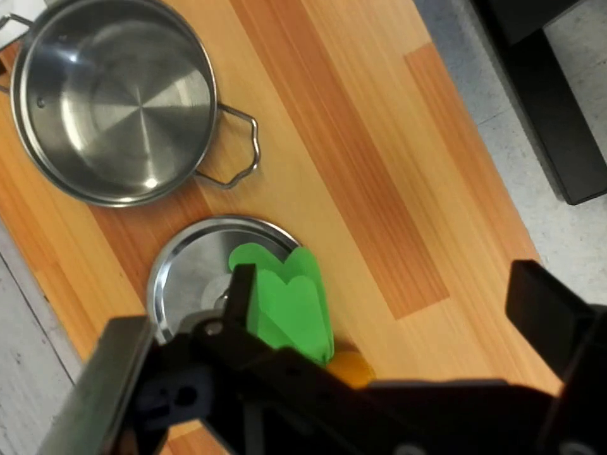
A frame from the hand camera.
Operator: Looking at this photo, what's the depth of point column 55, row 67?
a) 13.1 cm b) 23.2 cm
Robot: b
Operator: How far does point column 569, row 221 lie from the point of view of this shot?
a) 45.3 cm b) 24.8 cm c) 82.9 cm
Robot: c
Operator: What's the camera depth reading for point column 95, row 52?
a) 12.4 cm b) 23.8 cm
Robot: b
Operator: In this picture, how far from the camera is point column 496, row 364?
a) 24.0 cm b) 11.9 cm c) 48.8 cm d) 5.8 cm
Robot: a
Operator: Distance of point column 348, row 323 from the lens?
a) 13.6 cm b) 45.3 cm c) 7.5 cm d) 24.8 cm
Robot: d
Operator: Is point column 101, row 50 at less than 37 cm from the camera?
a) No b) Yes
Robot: b
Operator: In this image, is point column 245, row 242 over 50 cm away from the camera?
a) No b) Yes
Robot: a
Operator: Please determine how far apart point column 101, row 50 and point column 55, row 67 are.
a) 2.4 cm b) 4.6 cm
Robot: a
